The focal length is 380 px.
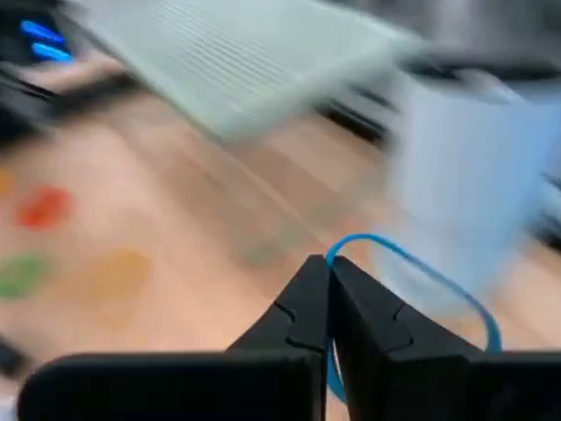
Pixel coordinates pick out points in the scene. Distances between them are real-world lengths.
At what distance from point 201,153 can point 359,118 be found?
214 mm

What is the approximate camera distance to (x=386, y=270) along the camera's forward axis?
1.130 feet

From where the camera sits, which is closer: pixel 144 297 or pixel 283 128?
pixel 144 297

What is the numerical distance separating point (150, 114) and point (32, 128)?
159mm

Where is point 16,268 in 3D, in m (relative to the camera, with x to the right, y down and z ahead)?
(-0.258, 0.057, 0.381)

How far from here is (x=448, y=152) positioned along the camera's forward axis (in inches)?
8.92

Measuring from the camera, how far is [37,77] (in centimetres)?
59.0

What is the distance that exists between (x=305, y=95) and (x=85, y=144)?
1.199ft

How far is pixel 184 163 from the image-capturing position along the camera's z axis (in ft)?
1.572

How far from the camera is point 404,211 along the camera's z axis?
0.896ft

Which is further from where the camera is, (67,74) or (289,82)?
(67,74)

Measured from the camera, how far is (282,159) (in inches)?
18.67

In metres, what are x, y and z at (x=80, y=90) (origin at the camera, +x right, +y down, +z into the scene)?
(-0.303, -0.182, 0.585)

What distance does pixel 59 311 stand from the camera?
345 millimetres

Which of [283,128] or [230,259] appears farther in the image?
[283,128]

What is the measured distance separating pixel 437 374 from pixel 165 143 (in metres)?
0.508

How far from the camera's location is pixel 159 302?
1.137 ft
